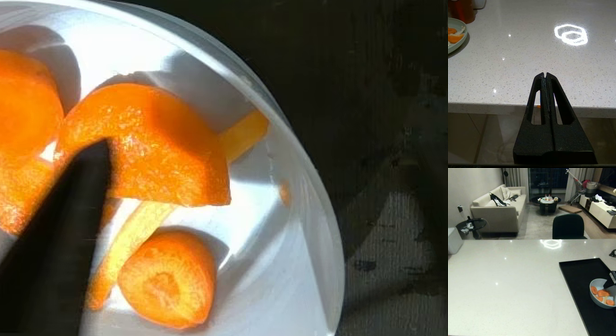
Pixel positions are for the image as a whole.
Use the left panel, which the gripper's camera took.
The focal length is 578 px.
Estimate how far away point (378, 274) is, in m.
0.173
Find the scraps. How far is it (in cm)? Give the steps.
Pixel: (147, 151)
Endpoints: (61, 131), (226, 154)
Apparent span = √((226 − 61)² + (154 − 131)²) = 167 px
Physical span ≈ 4.2 cm
Distance from the camera = focal length × physical span ÷ apparent span = 578 × 4.2 ÷ 167 = 14.5 cm
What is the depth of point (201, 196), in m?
0.144
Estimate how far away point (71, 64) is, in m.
0.147
